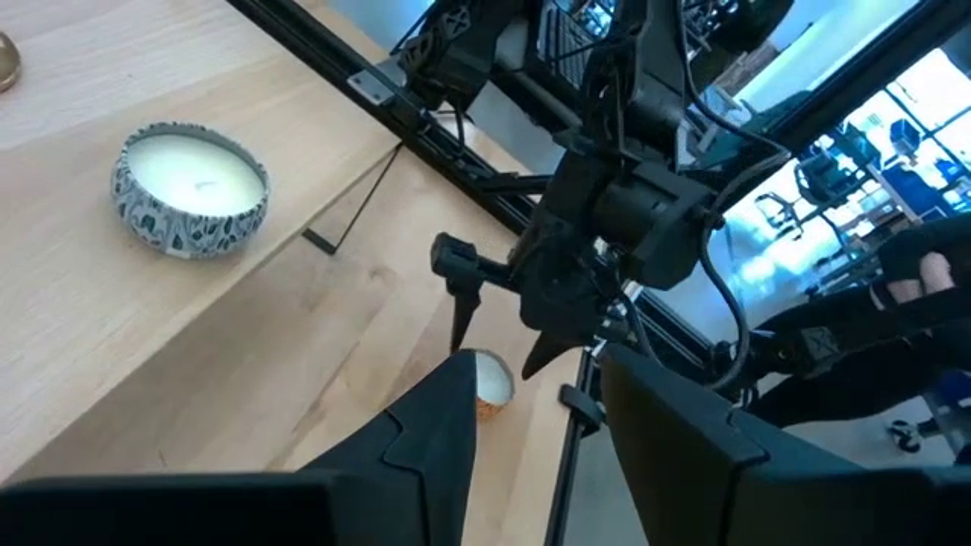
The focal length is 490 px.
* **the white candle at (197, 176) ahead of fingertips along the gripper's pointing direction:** 5 inches
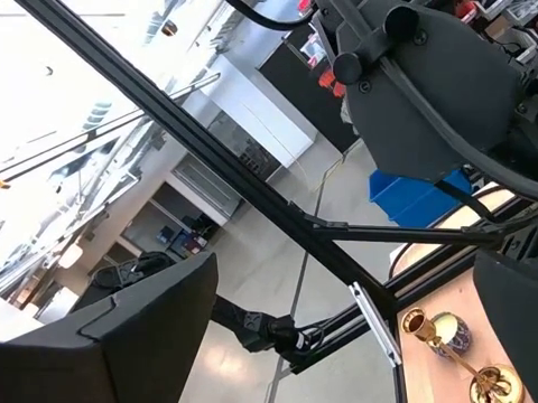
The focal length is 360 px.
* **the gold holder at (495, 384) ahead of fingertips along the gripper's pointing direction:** 9 inches
